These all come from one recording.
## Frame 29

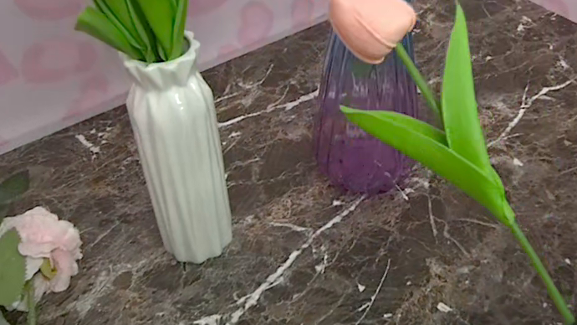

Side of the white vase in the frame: left.
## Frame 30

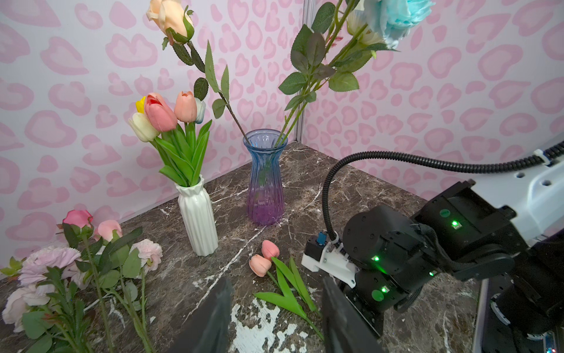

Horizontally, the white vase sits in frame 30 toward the left.
